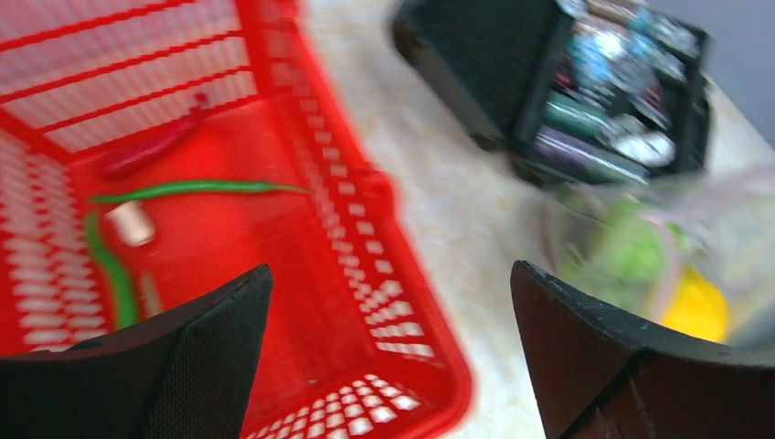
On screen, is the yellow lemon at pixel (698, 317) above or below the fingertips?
Below.
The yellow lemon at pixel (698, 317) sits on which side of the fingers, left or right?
Right.
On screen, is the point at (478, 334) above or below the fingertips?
Below.
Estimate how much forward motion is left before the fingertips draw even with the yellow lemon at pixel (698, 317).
57 millimetres.
